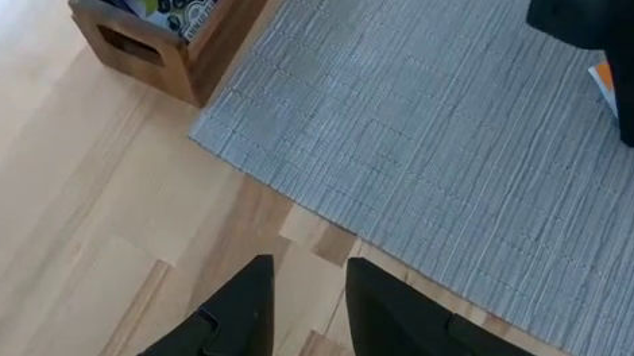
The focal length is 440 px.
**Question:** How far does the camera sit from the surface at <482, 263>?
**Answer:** Around 11.2 inches.

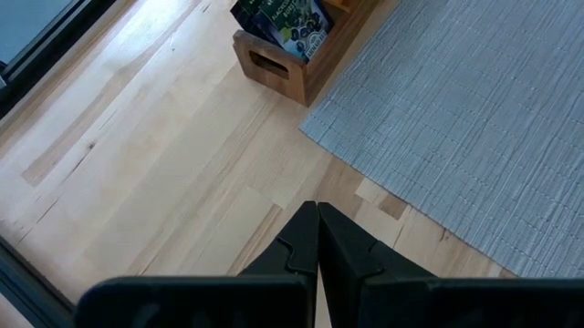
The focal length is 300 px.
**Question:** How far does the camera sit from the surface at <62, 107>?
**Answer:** Around 12.5 inches.

